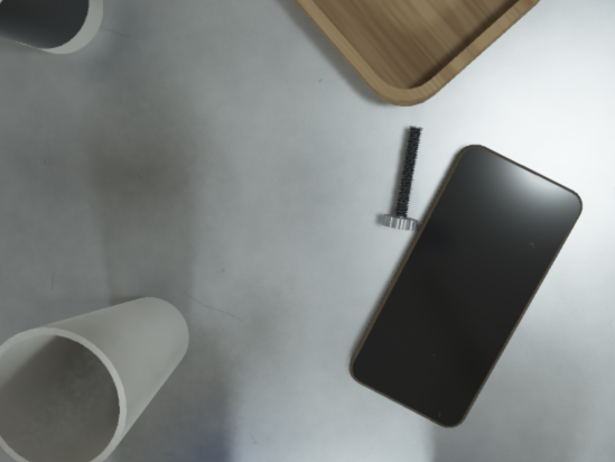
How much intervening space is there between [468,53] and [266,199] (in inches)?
5.31

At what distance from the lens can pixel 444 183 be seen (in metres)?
0.31

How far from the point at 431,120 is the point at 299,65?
0.260ft

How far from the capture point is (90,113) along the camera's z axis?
1.124ft

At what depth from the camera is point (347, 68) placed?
315 millimetres

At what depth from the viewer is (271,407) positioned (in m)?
0.35

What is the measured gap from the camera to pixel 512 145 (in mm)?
306

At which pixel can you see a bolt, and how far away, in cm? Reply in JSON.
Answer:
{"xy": [406, 186], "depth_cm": 30.6}

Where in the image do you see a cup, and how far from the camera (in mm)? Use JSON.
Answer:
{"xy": [73, 389], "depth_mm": 308}

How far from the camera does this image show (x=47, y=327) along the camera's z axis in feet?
0.82

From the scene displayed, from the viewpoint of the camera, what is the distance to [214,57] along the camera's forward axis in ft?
1.07

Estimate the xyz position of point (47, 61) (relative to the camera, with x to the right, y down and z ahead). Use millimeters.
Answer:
(-150, -99, 343)

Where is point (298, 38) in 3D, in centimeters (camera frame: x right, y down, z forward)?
(-0.5, -10.6, 31.8)

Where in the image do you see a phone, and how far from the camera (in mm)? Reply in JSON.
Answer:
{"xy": [464, 284], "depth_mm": 310}

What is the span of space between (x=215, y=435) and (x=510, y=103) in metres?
0.26

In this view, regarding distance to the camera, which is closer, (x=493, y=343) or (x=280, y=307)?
(x=493, y=343)

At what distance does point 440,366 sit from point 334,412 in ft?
0.23

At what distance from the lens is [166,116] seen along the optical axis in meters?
0.34
